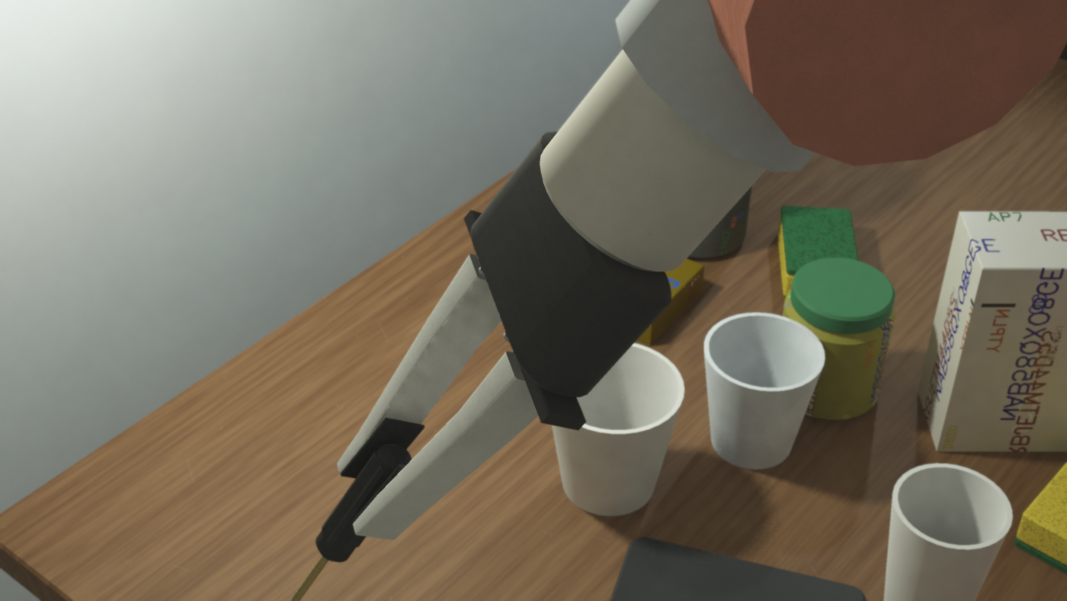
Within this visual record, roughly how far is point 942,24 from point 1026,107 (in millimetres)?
1034

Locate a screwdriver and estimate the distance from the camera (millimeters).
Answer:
(356, 498), 632 millimeters

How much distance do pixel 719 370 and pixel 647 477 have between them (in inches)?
3.32

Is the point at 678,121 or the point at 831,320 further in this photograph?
the point at 831,320

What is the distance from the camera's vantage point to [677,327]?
1160 mm

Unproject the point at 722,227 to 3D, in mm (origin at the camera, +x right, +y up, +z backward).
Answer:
(150, 58, -1204)

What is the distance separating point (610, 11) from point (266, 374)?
0.675 m

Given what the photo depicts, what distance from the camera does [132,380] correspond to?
125.9 cm

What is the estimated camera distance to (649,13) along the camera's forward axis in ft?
1.608

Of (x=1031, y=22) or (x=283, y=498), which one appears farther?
(x=283, y=498)

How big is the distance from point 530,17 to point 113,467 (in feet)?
2.201

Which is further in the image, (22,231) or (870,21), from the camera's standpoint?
(22,231)

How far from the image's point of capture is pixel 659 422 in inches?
37.39

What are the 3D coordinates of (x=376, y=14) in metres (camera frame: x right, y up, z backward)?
(-0.136, 0.247, -1.313)

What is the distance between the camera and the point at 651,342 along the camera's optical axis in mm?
1141

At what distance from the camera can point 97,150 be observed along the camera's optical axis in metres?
1.127

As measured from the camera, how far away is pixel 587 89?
1640mm

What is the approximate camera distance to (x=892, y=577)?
90.6 cm
